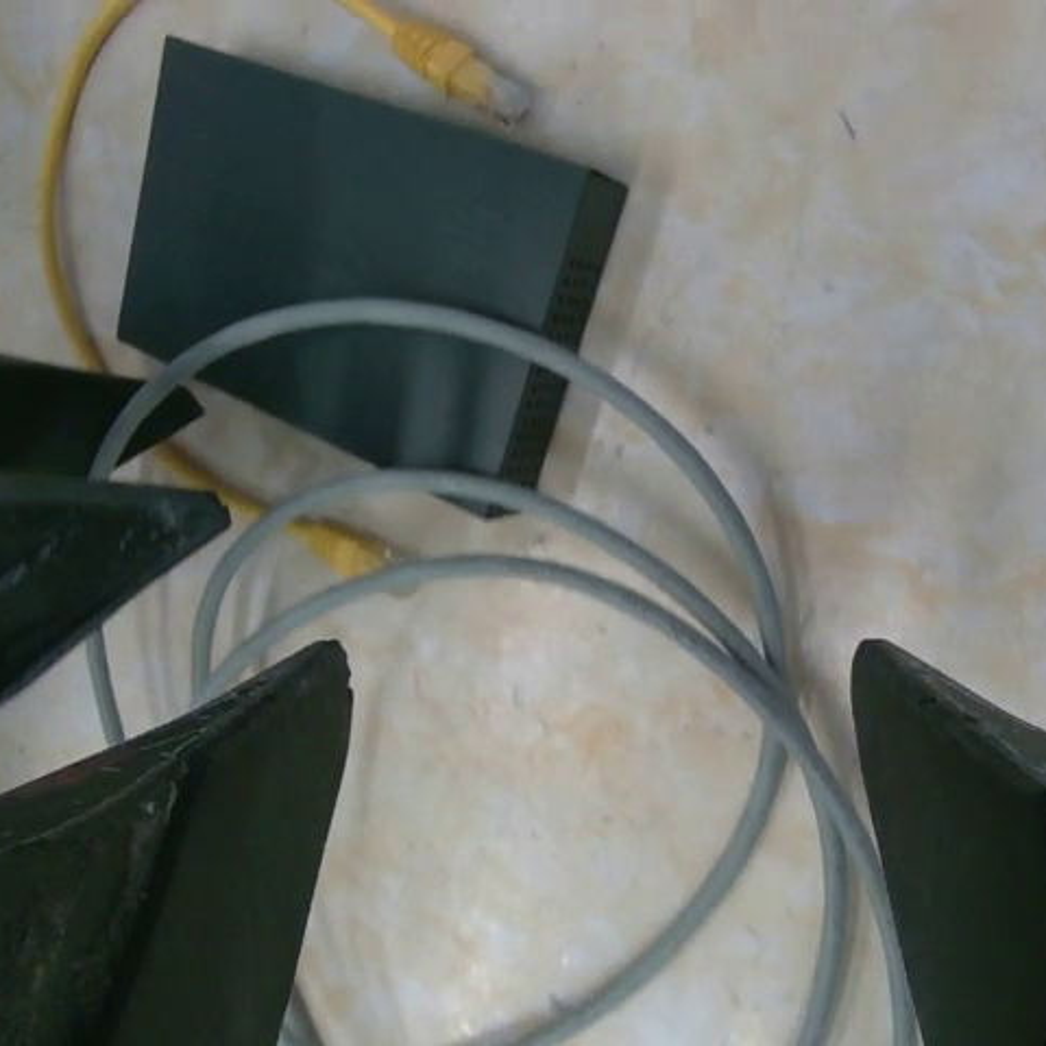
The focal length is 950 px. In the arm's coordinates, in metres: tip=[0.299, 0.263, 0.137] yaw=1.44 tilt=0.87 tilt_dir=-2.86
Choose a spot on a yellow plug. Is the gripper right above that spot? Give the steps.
Yellow plug: at (430, 49)
Where the gripper would land: (798, 569)
Offset right in the picture: about -0.103 m
Offset up in the picture: about 0.146 m
Picture right, in the arm's axes = (cos(yaw), sin(yaw)) = (cos(1.44), sin(1.44)) = (0.130, 0.991)
Picture up, in the arm's axes = (-sin(yaw), cos(yaw)) = (-0.991, 0.130)
Move = offset right * picture right + offset up * picture up = -0.103 * (0.130, 0.991) + 0.146 * (-0.991, 0.130) = (-0.158, -0.083) m
Goal = tip + move = (0.299, 0.263) + (-0.158, -0.083) = (0.141, 0.180) m
Distance to move = sqrt((-0.158)^2 + (-0.083)^2) = 0.178 m
Lined up (within 0.02 m)? 0.178 >= 0.02, so no
